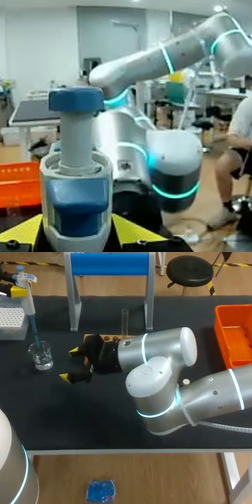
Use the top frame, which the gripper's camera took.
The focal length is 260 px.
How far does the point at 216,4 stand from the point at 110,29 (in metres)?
2.553

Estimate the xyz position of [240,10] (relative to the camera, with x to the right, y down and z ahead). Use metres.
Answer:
(2.822, -2.644, 5.311)

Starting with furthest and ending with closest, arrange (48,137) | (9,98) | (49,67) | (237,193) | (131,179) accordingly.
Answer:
1. (49,67)
2. (9,98)
3. (48,137)
4. (237,193)
5. (131,179)

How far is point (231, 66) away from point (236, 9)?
5.700 m

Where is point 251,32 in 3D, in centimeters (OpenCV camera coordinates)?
(358.9, -250.2, 631.1)

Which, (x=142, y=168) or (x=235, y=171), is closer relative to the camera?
(x=142, y=168)

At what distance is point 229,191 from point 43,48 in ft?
15.131

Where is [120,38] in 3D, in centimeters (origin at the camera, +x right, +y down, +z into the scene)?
(-7.9, -198.3, 570.5)

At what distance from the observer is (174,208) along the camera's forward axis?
527 mm

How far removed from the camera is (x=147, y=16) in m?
5.871

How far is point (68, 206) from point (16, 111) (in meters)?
2.445

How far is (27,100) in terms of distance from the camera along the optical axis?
3.019m

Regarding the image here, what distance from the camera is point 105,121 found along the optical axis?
49.4cm

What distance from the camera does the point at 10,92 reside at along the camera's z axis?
166.56 inches

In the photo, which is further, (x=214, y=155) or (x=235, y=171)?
(x=214, y=155)

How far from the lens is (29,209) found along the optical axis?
2.236 feet

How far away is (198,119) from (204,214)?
253.4 cm

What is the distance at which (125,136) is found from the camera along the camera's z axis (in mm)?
450

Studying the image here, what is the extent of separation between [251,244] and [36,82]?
498.8 cm

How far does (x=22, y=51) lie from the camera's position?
4920 mm

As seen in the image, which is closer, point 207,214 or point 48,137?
point 207,214

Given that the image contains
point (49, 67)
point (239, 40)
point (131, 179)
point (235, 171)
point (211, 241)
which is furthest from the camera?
point (49, 67)

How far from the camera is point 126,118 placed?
0.503 m
